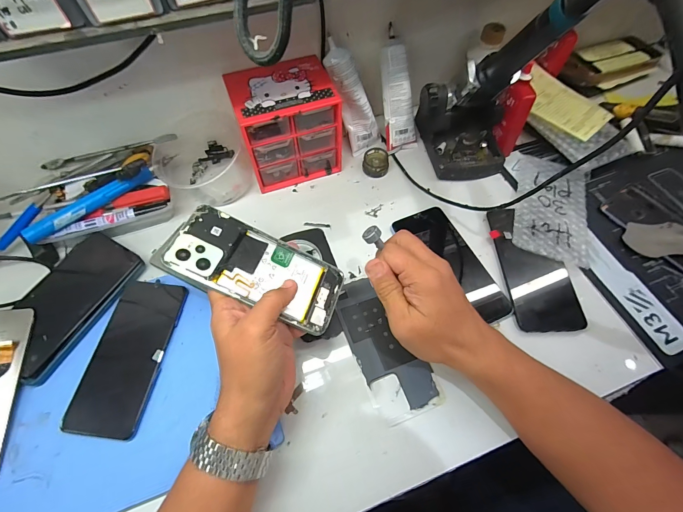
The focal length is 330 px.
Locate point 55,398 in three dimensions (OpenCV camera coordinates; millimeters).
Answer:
(-285, 142, 325)

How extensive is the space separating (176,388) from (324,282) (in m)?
0.186

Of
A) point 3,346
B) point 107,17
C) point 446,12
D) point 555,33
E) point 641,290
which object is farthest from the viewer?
point 446,12

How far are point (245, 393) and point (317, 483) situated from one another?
5.01 inches

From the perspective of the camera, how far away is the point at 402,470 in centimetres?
30.6

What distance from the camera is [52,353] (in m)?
0.339

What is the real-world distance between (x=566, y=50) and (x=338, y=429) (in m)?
0.638

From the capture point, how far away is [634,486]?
0.258 meters

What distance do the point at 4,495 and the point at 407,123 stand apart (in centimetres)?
59.4

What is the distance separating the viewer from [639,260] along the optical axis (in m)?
0.415

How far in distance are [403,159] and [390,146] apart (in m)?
0.029

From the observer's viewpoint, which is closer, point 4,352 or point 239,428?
point 239,428

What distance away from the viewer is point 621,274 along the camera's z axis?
40.8 centimetres

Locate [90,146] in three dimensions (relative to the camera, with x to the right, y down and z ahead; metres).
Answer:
(-0.326, -0.141, 0.424)

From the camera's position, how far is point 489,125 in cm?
47.7

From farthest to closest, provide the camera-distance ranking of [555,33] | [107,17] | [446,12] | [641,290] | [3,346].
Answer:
[446,12]
[641,290]
[3,346]
[555,33]
[107,17]

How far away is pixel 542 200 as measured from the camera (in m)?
0.444

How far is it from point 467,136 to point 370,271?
34.4 cm

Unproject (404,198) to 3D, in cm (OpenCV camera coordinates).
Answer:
(8.9, -8.1, 46.1)

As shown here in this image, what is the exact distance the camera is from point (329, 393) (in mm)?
336

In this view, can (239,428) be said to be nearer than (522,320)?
Yes

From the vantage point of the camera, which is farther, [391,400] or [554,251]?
[554,251]

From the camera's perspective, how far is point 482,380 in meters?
0.284
